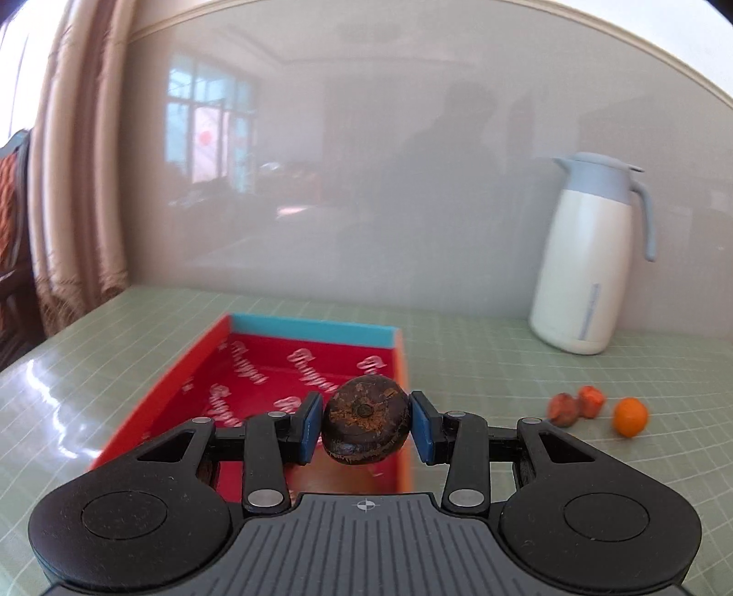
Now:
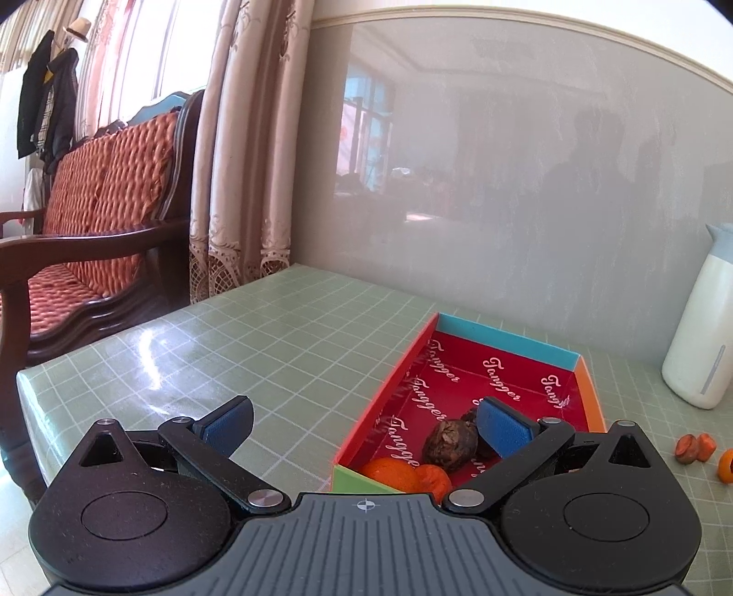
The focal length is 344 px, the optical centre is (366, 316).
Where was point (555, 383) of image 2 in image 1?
[376, 364]
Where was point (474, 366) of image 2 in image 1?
[283, 362]
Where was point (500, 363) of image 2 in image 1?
[309, 354]
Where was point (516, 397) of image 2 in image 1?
[333, 387]
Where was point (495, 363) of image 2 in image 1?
[301, 355]
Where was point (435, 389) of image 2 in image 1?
[238, 396]
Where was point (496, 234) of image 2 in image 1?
[316, 215]
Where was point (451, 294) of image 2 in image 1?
[282, 286]
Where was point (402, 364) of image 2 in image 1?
[168, 379]
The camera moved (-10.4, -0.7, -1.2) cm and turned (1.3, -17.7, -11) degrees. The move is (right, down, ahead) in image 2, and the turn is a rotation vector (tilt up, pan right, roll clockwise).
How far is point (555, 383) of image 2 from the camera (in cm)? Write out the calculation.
In image 1: (376, 364)
Lens distortion: too large to triangulate
Depth ≈ 32.6 cm
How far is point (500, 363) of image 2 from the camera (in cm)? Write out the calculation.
In image 1: (309, 354)
Lens distortion: too large to triangulate
Depth ≈ 34.6 cm
